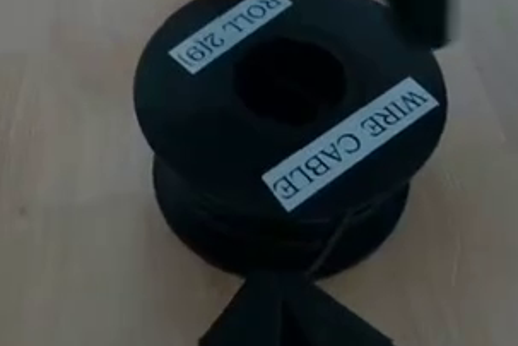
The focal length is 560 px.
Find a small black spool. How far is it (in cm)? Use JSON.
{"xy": [282, 129], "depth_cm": 11.3}
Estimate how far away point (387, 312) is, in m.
0.127
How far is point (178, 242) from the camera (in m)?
0.138
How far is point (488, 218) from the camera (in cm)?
13.9
